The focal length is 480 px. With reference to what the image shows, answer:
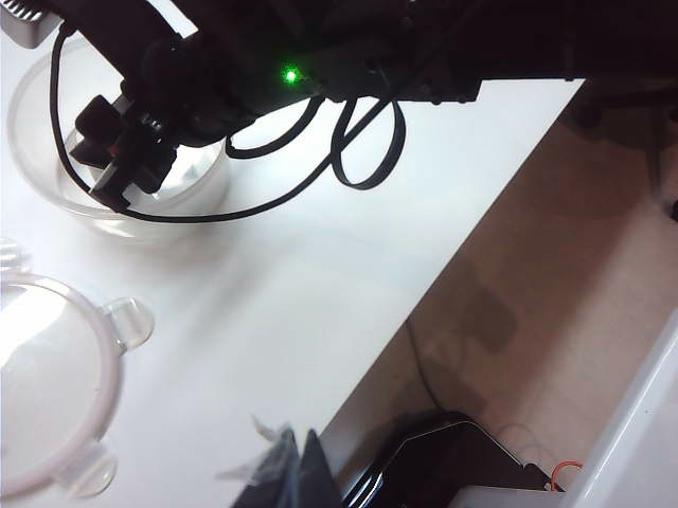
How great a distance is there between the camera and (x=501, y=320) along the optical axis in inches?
49.06

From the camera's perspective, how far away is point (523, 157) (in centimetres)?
49.7

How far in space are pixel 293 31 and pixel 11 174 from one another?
1.013 feet

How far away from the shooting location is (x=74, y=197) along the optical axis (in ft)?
1.301

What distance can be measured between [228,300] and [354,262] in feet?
0.369

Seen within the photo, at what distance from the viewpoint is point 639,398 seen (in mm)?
517

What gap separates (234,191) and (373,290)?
0.497ft

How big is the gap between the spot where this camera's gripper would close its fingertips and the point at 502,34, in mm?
166

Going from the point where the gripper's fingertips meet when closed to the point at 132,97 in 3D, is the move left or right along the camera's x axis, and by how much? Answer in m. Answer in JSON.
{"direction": "left", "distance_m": 0.111}

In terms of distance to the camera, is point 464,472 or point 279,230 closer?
point 279,230

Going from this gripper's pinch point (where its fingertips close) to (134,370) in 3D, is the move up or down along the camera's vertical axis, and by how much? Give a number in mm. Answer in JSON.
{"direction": "down", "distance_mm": 50}

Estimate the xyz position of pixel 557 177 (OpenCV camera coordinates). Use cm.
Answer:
(61.0, -22.7, 140.6)

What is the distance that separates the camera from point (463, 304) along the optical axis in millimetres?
1240

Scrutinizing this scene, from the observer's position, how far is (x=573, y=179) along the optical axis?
1414 millimetres

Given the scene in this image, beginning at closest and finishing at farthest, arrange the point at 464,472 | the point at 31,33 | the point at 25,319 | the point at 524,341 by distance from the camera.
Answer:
the point at 31,33 < the point at 25,319 < the point at 464,472 < the point at 524,341

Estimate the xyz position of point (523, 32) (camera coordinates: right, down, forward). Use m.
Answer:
(0.066, -0.084, 0.182)

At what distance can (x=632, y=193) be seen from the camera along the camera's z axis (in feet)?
4.717

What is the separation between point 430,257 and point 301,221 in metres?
0.123

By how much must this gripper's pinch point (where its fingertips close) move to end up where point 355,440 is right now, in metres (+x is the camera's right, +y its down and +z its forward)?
(0.026, 0.384, 0.999)

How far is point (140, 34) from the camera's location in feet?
0.840

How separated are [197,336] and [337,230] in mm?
149

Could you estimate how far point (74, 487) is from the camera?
13.14 inches

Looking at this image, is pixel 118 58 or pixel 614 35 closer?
pixel 614 35

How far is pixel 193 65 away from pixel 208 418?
9.86 inches

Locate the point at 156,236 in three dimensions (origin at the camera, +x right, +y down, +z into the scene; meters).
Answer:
(-0.159, -0.016, 0.401)

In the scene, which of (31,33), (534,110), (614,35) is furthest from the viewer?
(534,110)

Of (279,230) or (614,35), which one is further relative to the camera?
(279,230)
